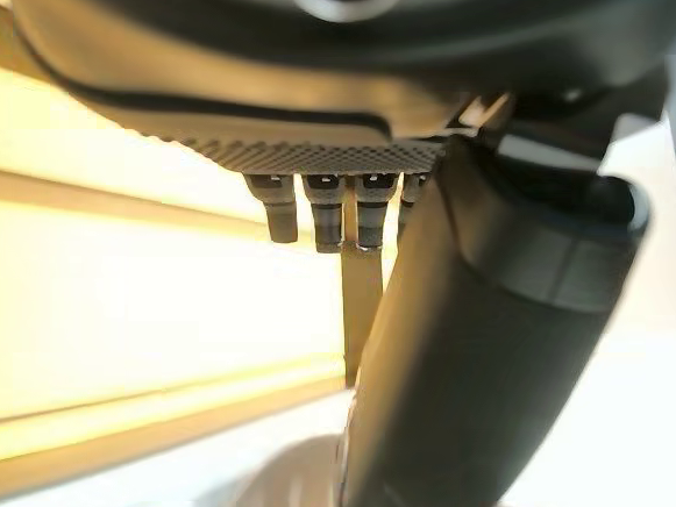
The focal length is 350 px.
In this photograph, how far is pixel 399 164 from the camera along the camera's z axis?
7.9 centimetres

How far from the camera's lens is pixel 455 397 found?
6.3cm

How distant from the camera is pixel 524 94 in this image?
0.167 feet

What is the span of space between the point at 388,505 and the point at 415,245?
6.5 centimetres

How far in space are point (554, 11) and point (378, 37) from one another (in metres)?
0.02

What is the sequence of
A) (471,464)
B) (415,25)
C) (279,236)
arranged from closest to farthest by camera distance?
(415,25)
(471,464)
(279,236)

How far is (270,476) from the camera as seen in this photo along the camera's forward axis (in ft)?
0.71

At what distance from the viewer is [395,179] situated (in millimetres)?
135

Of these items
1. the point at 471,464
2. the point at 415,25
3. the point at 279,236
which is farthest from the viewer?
the point at 279,236

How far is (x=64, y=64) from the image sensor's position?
0.176ft

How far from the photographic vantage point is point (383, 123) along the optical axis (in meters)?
0.06

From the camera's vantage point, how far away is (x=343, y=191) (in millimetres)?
141

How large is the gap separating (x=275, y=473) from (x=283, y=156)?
209 mm

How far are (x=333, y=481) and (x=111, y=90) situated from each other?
0.21 m

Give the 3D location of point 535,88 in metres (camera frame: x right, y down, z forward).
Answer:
(0.028, -0.023, 0.050)

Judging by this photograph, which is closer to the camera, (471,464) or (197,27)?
(197,27)

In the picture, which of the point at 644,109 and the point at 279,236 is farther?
the point at 279,236

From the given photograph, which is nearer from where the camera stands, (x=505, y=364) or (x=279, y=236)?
(x=505, y=364)

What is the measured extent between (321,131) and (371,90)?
0.01 m

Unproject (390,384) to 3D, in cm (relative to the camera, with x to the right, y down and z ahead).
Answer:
(1.1, 2.8, 7.2)

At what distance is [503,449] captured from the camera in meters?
0.07

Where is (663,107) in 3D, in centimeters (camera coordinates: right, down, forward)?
(4.7, -2.1, 4.9)
